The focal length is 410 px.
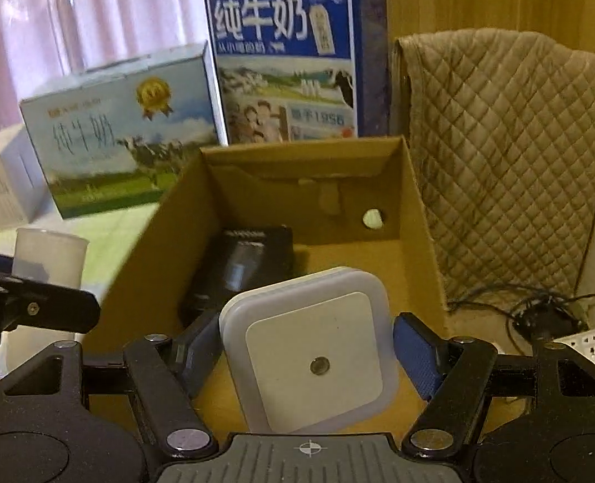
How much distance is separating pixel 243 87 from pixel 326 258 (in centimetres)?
26.6

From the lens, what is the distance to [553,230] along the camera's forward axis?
68.1cm

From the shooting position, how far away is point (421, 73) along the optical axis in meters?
0.534

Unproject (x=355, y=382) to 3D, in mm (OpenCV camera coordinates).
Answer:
(17, 43, 120)

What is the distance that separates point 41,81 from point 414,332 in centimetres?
172.9

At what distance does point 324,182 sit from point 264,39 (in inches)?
8.32

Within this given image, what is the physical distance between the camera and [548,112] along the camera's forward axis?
1.865 feet

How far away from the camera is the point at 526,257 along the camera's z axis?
0.719m

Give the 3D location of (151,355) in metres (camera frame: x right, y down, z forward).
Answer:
(-0.033, 0.026, 0.087)

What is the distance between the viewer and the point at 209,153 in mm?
425

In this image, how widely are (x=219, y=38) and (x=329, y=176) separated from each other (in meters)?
0.266

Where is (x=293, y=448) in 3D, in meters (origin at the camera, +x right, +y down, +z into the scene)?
(-0.001, 0.032, 0.058)

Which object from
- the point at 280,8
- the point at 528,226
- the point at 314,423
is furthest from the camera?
the point at 528,226

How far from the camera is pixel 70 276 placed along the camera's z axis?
19.8cm

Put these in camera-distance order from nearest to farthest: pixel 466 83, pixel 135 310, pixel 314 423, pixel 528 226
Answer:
1. pixel 314 423
2. pixel 135 310
3. pixel 466 83
4. pixel 528 226

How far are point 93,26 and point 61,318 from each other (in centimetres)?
146.5

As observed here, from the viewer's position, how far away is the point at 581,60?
51.7 cm

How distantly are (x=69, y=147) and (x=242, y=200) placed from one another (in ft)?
0.937

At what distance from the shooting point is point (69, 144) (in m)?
0.515

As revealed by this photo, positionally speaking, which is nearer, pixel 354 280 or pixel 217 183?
pixel 354 280

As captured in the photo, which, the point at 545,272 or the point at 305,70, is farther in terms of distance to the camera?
the point at 545,272

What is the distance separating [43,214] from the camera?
60.7 centimetres

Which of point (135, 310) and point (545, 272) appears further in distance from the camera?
point (545, 272)
